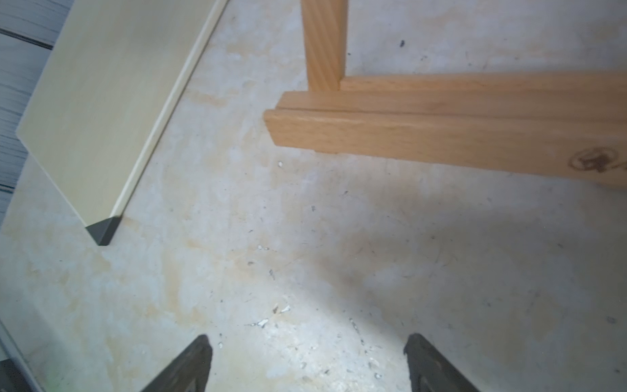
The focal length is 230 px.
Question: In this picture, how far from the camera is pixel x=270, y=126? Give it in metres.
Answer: Estimated at 0.129 m.

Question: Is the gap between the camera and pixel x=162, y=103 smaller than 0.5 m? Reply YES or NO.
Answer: YES

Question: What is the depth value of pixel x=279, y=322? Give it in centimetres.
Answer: Looks like 15.6 cm.

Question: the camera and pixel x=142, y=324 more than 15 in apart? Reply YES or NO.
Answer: NO

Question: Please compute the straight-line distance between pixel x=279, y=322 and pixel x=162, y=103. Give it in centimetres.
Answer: roughly 22.9 cm

